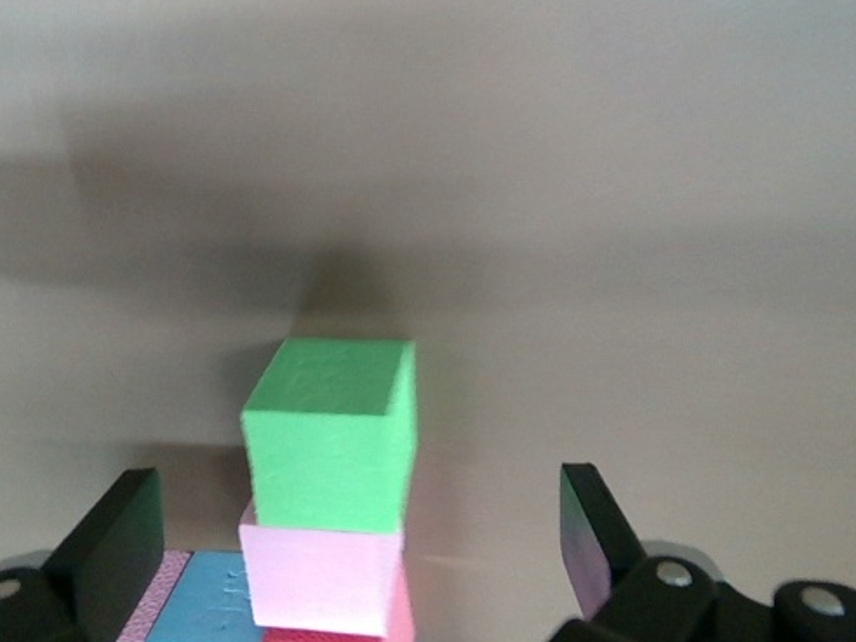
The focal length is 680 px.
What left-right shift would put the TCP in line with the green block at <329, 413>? left 0.7 inches
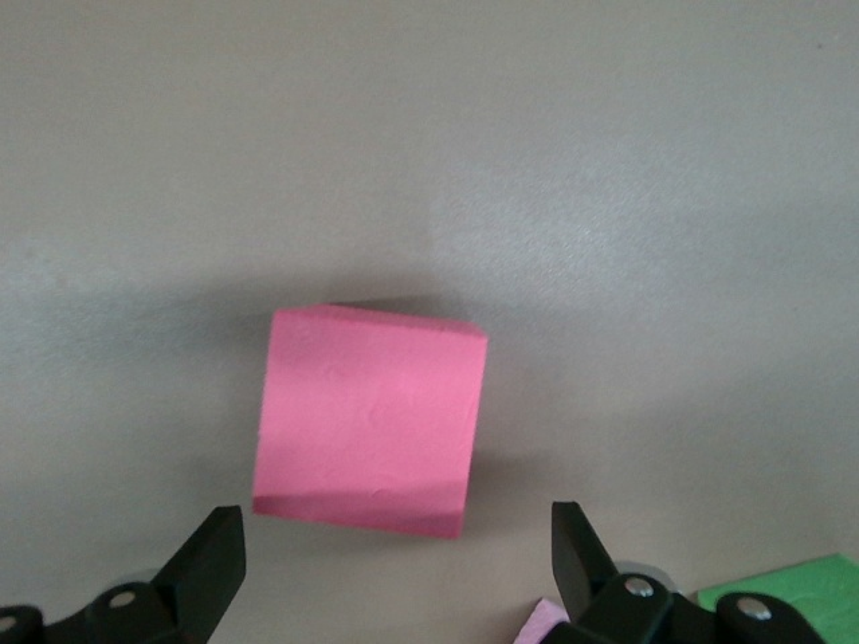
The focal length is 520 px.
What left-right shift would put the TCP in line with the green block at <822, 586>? right 6.3 inches
